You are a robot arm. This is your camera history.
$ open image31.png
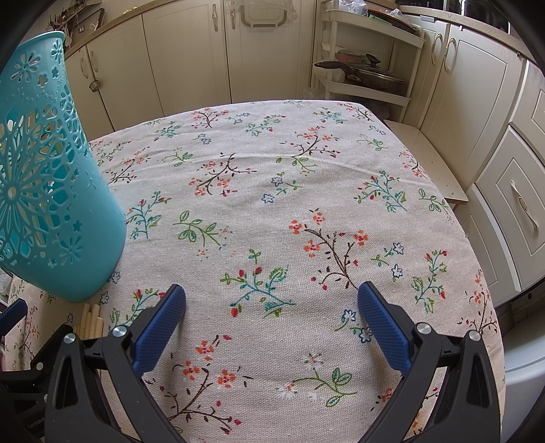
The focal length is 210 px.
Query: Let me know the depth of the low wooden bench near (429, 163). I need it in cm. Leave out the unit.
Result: 46.2
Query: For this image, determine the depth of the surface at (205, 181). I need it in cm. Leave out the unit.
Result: 16.5
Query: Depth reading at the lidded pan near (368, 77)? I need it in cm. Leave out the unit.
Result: 52.3
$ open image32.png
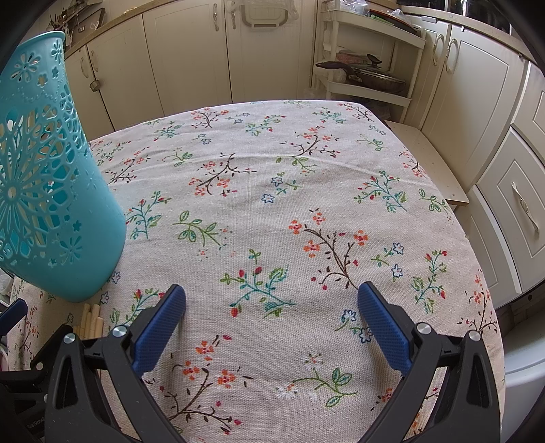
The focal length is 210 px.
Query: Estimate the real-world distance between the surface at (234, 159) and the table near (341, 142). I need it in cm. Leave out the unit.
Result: 10.9
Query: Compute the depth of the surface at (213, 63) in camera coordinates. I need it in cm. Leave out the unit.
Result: 67.2
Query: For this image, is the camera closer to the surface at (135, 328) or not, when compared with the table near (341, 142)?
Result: yes
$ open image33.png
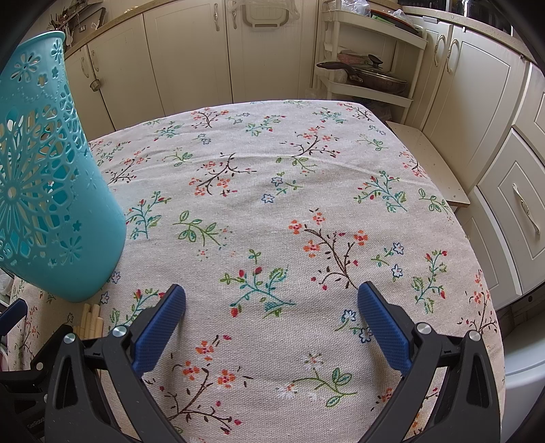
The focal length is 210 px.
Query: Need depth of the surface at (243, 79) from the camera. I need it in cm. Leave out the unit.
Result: 75.3
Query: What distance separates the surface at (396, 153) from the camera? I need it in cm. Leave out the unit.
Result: 18.5
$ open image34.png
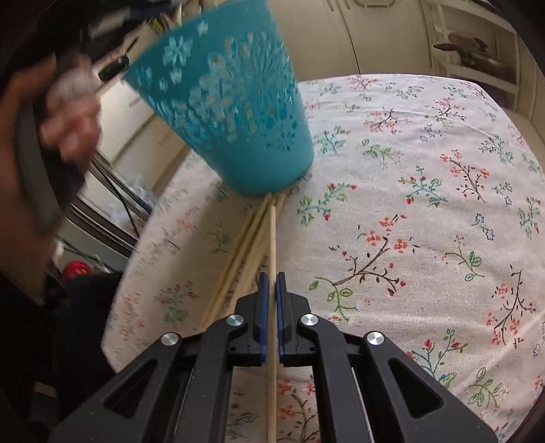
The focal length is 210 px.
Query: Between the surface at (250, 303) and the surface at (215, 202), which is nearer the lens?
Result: surface at (250, 303)
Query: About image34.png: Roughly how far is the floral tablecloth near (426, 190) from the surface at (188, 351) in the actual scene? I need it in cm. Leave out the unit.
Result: 18.2
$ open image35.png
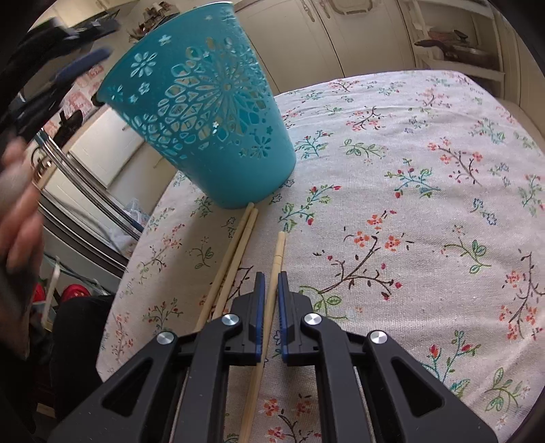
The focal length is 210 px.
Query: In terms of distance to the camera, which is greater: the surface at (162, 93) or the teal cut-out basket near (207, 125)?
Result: teal cut-out basket near (207, 125)
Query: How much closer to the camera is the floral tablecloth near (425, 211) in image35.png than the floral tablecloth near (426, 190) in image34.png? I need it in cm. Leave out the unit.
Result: 2.1
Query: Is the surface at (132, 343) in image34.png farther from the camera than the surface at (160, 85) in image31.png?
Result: no
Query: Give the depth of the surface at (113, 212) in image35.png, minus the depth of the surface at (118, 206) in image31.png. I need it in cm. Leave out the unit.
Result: 44.4
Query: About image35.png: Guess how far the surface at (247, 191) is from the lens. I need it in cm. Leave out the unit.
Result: 17.3
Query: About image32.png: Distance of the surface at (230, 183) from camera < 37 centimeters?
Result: yes
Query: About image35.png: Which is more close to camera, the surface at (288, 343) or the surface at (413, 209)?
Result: surface at (288, 343)
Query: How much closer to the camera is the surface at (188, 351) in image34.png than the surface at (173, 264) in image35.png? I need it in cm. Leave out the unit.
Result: 12.5
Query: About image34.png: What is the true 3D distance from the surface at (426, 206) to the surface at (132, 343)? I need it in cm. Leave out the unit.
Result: 29.8
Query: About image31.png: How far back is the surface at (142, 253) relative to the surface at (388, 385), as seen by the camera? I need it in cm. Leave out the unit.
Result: 5.0
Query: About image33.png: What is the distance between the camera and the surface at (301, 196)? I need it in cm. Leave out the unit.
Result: 15.5
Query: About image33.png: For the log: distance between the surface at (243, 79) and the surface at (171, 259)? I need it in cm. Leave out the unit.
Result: 93.6
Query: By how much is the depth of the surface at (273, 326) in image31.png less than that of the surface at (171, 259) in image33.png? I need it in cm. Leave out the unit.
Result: 2.2
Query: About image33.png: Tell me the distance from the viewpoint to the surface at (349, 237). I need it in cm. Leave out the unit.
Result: 13.4
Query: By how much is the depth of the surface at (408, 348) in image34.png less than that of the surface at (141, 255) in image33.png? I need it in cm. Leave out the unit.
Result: 4.1
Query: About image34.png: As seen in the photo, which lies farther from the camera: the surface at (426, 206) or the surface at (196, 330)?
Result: surface at (196, 330)
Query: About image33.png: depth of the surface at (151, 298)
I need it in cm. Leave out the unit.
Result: 11.1
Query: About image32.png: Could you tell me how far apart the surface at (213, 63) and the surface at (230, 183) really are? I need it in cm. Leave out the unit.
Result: 88.5
